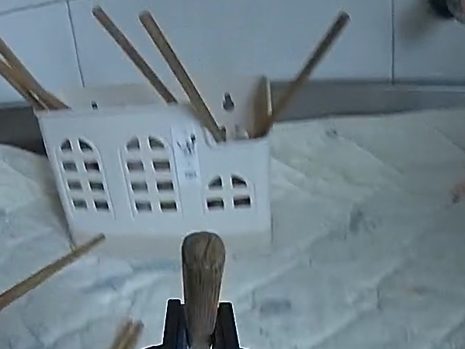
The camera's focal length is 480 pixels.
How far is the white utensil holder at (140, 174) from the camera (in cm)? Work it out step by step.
True size: about 18.6 cm
Edges: (55, 178), (269, 162)
Size in the image = sqrt((269 - 55)^2 + (178 - 162)^2) = 215 px
Depth = focal length * true size / size in the image = 480 * 18.6 / 215 = 41.5 cm
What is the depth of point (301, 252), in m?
0.409
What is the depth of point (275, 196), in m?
0.484
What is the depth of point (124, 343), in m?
0.337
